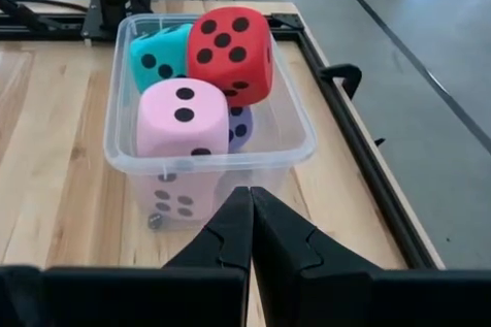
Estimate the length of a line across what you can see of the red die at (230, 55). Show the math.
True size ≈ 9.8 cm
Opposite edges: (230, 6), (230, 105)
Size in the image = 105 − 6 = 99 px
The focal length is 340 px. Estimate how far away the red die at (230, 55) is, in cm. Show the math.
Distance = focal length × true size ÷ size in the image = 340 × 9.8 ÷ 99 = 33.7 cm
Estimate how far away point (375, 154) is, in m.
0.480
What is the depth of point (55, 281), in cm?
3.4
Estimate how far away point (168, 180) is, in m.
0.306
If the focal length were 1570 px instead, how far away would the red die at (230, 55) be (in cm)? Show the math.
Distance = focal length × true size ÷ size in the image = 1570 × 9.8 ÷ 99 = 155.4 cm
